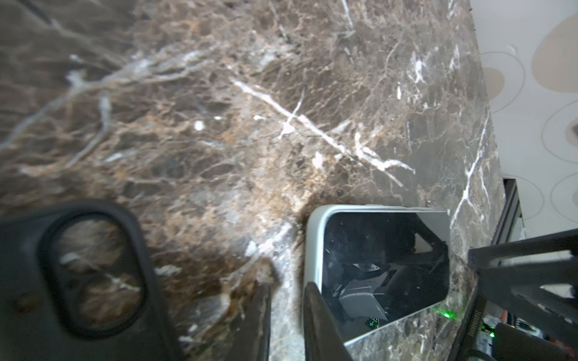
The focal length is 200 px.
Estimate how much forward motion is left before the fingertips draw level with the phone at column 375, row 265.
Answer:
31 mm
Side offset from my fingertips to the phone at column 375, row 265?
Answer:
right 58 mm
